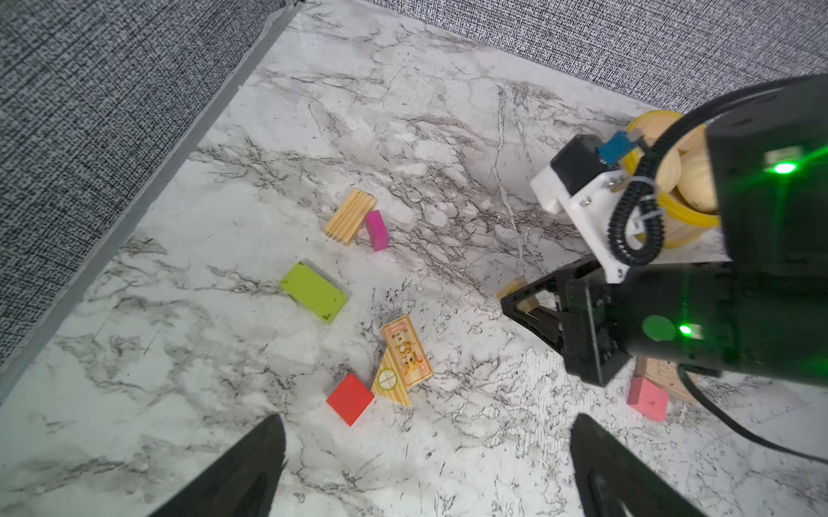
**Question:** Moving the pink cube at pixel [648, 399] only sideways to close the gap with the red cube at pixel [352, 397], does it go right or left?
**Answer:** left

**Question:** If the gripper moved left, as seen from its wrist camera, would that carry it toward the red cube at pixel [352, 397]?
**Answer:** yes

